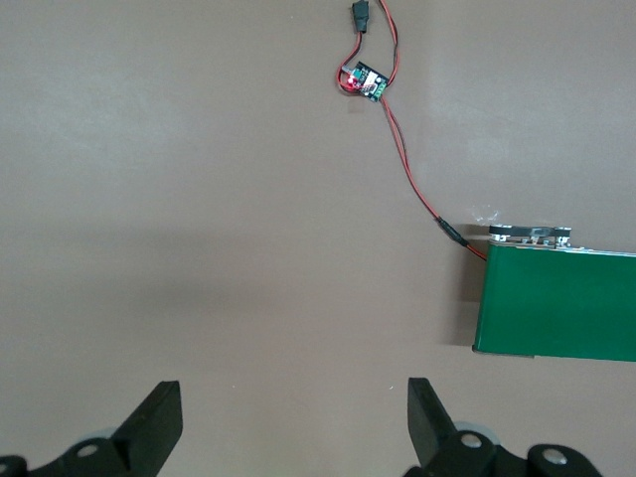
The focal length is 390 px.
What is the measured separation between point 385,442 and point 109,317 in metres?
0.484

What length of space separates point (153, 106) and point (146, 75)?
0.043 metres

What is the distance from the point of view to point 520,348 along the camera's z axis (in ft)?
1.715

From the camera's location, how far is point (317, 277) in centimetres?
58.1

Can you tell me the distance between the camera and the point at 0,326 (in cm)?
59.7

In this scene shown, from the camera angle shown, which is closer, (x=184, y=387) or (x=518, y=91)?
(x=518, y=91)

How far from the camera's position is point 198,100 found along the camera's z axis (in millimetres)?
538

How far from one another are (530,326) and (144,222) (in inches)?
22.26

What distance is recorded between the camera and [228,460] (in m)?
0.637

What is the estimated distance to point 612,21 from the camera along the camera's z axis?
51.7cm

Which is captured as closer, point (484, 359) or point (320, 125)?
point (320, 125)

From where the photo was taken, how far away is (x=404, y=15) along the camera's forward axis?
517mm

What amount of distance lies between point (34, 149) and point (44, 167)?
0.028m

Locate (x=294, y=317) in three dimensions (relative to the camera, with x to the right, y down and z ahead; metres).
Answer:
(-0.041, 0.115, 0.593)

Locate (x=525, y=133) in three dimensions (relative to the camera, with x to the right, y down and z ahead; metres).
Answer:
(0.290, -0.155, 0.543)

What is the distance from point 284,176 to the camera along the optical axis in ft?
1.822

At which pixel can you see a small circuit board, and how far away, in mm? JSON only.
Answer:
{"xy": [363, 82], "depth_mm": 523}

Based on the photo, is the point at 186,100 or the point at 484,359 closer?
the point at 186,100
